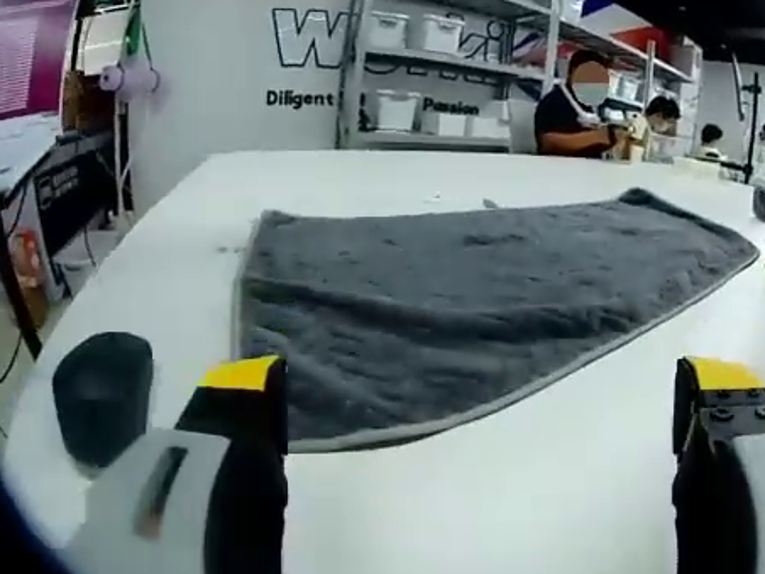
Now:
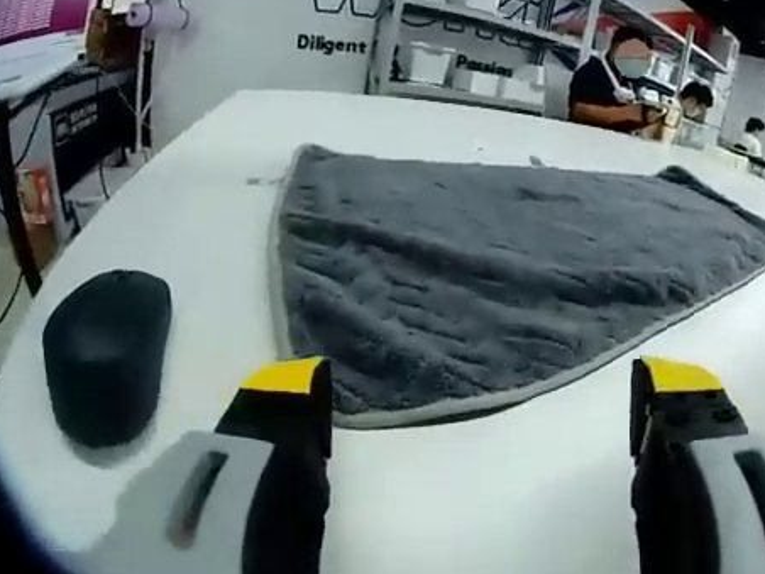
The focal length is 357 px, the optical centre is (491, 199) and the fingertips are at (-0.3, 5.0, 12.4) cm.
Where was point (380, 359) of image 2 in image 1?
[317, 399]
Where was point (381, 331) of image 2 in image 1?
[318, 376]
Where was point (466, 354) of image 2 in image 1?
[391, 393]
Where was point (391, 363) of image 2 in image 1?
[327, 402]
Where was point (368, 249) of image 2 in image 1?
[315, 307]
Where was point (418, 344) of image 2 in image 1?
[348, 386]
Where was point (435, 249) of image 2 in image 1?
[373, 304]
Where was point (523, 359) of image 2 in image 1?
[442, 396]
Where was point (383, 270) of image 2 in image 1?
[326, 324]
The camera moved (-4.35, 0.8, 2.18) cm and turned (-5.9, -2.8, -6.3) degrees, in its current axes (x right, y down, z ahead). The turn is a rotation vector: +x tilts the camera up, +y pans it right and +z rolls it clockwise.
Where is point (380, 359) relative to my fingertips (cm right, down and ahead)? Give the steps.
Same point in image 1: (317, 399)
Lens distortion: too large to triangulate
Estimated depth ≈ 13.4 cm
Right of the camera ≈ -4.6 cm
Down from the camera ≈ 6.7 cm
From the fingertips = (right, down, depth) - fingertips = (-4.6, 6.7, 13.4) - (-0.3, 5.0, 12.4) = (-4.3, 1.7, 1.0) cm
Between the fingers? maybe
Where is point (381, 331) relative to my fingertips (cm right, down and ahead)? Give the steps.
Same point in image 1: (318, 376)
Lens distortion: too large to triangulate
Estimated depth ≈ 14.7 cm
Right of the camera ≈ -4.9 cm
Down from the camera ≈ 5.9 cm
From the fingertips = (right, down, depth) - fingertips = (-4.9, 5.9, 14.7) - (-0.3, 5.0, 12.4) = (-4.6, 0.9, 2.3) cm
Between the fingers? no
